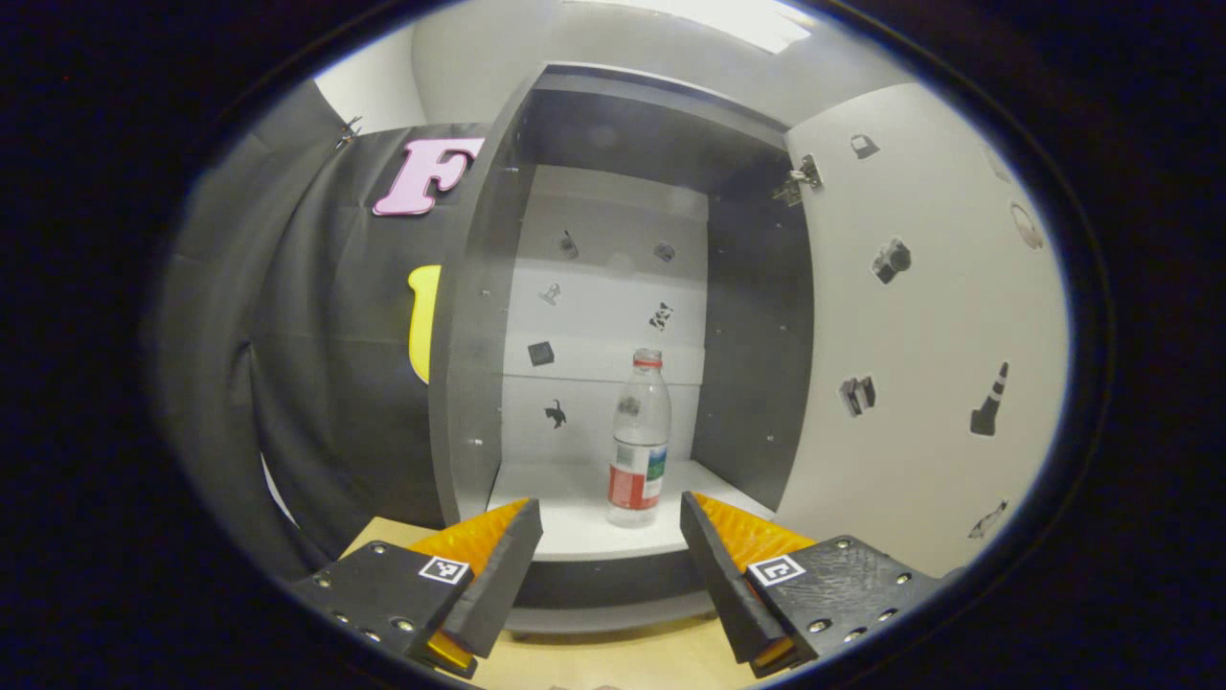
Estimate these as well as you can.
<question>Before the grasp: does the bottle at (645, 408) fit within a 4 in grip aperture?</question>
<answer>yes</answer>
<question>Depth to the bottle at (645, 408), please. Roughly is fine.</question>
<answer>It's roughly 12 in from the lens.</answer>
